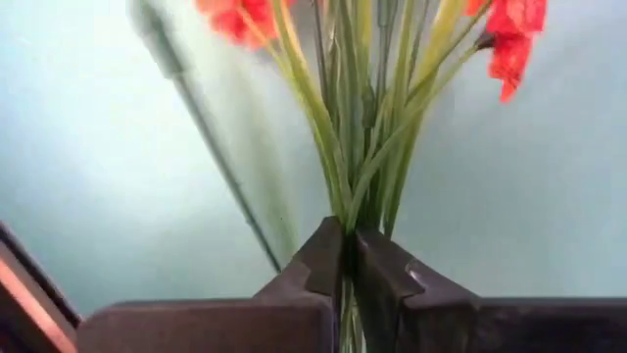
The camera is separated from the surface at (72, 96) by 14.8 centimetres.
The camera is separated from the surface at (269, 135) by 14.6 centimetres.
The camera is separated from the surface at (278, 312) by 3.5 centimetres.
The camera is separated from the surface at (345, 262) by 8.5 centimetres.
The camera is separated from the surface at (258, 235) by 15.6 centimetres.
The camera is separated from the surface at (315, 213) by 15.2 centimetres.
